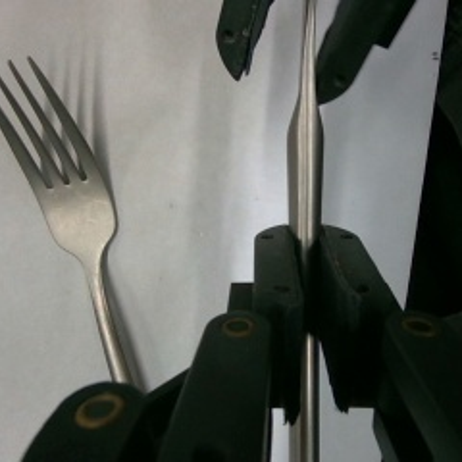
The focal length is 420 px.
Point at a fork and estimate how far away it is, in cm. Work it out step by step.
Pixel: (70, 187)
Edges: (48, 227), (111, 198)
Size in the image = √((111 - 48)² + (227 - 198)²) = 69 px
True size ≈ 2.4 cm
Distance from the camera = focal length × true size / size in the image = 420 × 2.4 / 69 = 14.6 cm
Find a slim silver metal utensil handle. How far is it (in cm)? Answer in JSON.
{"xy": [305, 139], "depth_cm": 9.6}
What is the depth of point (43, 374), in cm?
14.8
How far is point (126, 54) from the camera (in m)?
0.142
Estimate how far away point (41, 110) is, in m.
0.141
